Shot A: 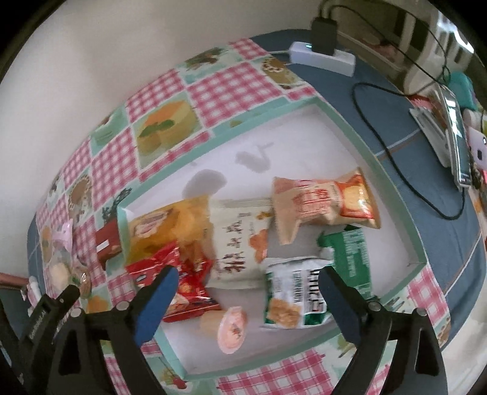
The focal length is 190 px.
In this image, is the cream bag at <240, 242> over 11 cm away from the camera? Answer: Yes.
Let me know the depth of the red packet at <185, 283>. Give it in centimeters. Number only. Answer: 16.1
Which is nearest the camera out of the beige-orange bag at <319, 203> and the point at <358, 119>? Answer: beige-orange bag at <319, 203>
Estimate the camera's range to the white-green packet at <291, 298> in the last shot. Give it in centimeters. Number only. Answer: 13.4
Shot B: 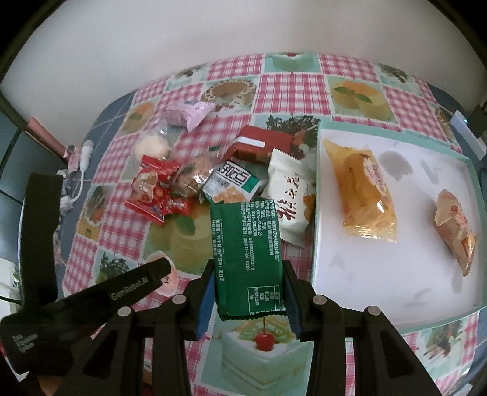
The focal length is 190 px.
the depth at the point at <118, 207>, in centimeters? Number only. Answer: 26.1
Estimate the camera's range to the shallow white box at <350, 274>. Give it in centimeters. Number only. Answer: 15.3
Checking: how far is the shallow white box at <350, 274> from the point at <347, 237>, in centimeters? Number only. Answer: 3.7
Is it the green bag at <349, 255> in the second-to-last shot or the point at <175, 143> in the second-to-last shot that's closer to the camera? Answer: green bag at <349, 255> in the second-to-last shot
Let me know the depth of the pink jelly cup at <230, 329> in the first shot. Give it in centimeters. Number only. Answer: 13.9
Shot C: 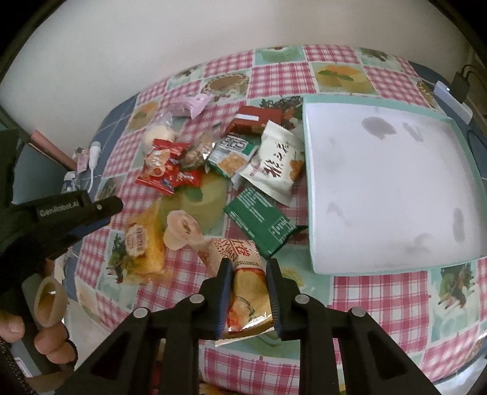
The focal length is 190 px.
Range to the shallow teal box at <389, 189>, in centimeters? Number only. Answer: 16.5
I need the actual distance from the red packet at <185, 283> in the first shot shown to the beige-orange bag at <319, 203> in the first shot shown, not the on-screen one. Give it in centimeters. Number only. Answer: 13.7
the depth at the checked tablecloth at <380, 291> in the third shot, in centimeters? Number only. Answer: 13.7
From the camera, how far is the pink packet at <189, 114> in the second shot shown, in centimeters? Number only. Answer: 24.9
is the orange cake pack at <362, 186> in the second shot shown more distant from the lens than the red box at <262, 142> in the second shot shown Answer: No.
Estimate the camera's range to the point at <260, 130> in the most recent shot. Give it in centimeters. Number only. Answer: 22.0
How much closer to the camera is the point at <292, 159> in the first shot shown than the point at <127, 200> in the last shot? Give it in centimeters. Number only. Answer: 9.1
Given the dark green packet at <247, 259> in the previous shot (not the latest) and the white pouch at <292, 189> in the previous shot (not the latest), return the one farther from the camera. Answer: white pouch
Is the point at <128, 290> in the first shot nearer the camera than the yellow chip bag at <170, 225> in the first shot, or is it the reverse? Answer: yellow chip bag at <170, 225> in the first shot
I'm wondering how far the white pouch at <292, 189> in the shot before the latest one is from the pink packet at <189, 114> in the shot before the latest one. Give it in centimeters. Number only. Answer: 20.0
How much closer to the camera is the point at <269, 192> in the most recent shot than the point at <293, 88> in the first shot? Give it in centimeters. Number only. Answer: 3.1
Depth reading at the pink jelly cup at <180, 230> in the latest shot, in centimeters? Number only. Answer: 19.3
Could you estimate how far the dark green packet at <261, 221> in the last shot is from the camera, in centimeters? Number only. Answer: 17.6
